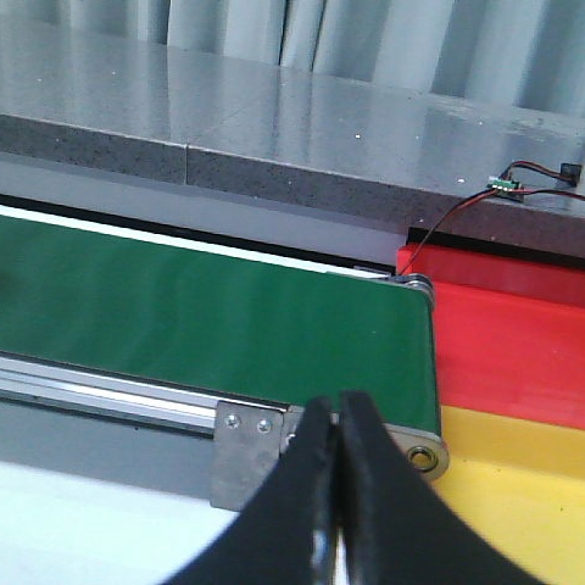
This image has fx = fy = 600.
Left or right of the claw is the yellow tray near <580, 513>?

right

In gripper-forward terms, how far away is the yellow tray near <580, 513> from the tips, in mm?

182

